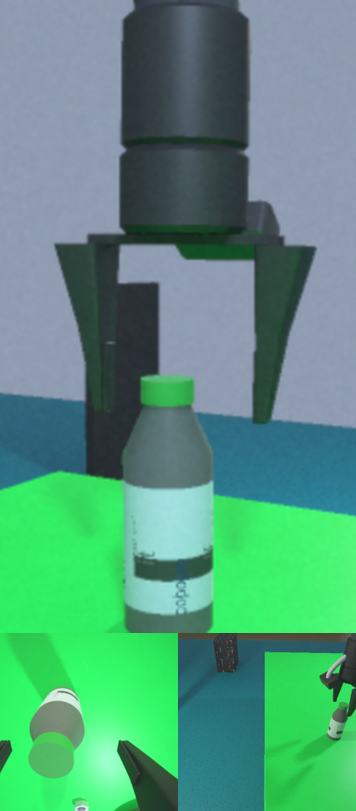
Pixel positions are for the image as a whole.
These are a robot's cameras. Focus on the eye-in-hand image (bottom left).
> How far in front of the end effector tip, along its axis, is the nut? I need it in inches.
4.2 inches.
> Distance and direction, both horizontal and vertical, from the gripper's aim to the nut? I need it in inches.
Right 1.3 inches; down 9.2 inches.
